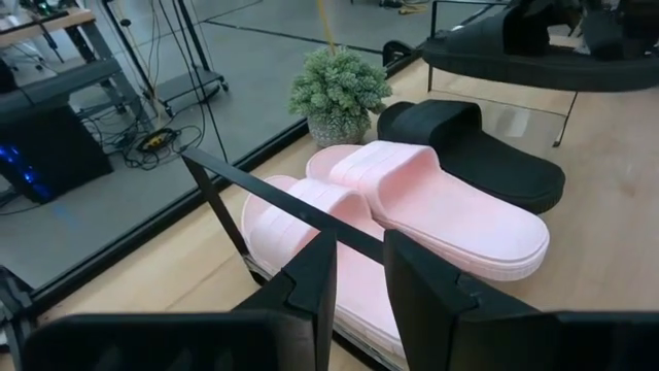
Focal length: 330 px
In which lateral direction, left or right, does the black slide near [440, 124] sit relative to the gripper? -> right
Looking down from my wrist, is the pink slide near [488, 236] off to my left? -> nope
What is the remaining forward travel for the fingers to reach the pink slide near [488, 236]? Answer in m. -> about 0.154 metres
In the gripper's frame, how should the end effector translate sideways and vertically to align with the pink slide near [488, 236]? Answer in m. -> 0.122 metres to the right / 0.079 metres down
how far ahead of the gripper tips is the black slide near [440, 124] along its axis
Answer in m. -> about 0.269 metres
